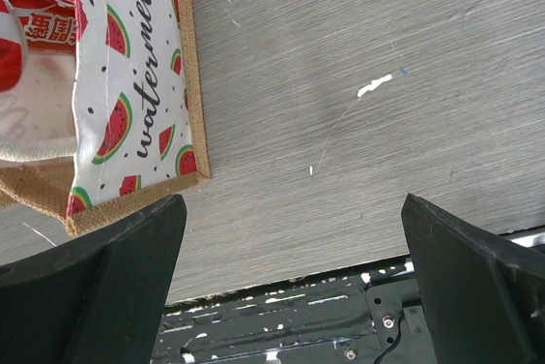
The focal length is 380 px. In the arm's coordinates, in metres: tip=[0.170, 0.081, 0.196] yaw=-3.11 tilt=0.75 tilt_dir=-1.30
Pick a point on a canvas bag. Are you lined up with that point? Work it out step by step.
Canvas bag: pixel (141, 150)
Spot straight below the gripper: (343, 147)
Error right in the picture: about -0.135 m
Error up in the picture: about 0.006 m
Picture right, in the arm's axes = (cos(yaw), sin(yaw)) = (cos(-3.11), sin(-3.11)) = (-1.000, -0.032)
Picture up, in the arm's axes = (-sin(yaw), cos(yaw)) = (0.032, -1.000)
Move = error right * picture right + error up * picture up = -0.135 * (-1.000, -0.032) + 0.006 * (0.032, -1.000) = (0.135, -0.002) m
Goal = tip + move = (0.170, 0.081) + (0.135, -0.002) = (0.305, 0.079) m
Length of the move = sqrt(0.135^2 + (-0.002)^2) = 0.135 m
Lined up (within 0.02 m)? 0.135 >= 0.02, so no
